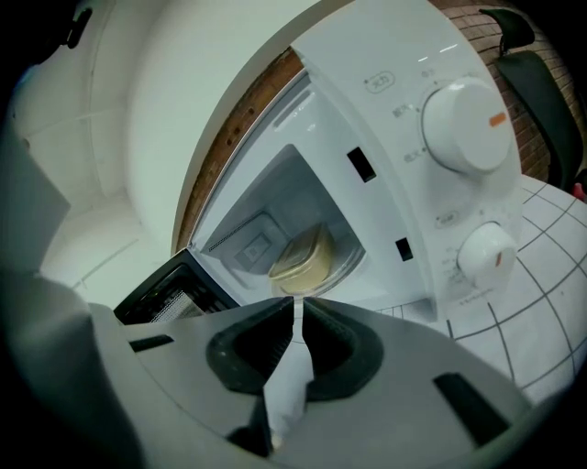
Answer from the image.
**100 millimeters — is the container at (303, 257) closer than that to the camera? Answer yes or no.**
No.

**How far into the scene is pixel (293, 227), counting from the camera (millimetres)?**
Depth: 461 millimeters.

**How far from the camera would you say pixel (270, 225) is (millimetres)?**
The camera is 451 millimeters from pixel (270, 225).

**depth from camera for pixel (388, 192)
Give it in millimetres.**
I'd estimate 84 millimeters.

**Depth estimate for pixel (259, 273), please. Give it in millimetres.**
361 millimeters, roughly.

